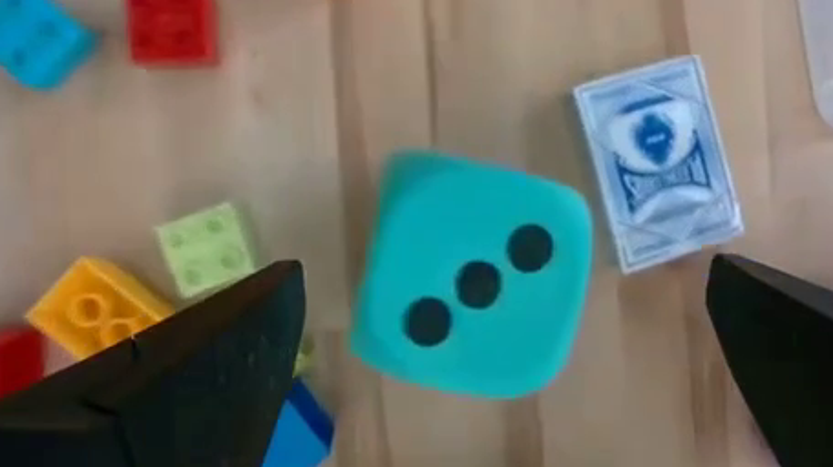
- If I draw an arrow from the gripper to the blue card pack @ column 660, row 163, does it point right or left?
- Right
- Reading the scene left to right like a line of text, which comes first, the teal die @ column 472, row 300 or the blue card pack @ column 660, row 163?
- The teal die
- Would the teal die @ column 472, row 300 have a smaller row number than the blue card pack @ column 660, row 163 in an image array where row 0 is the top?
- No
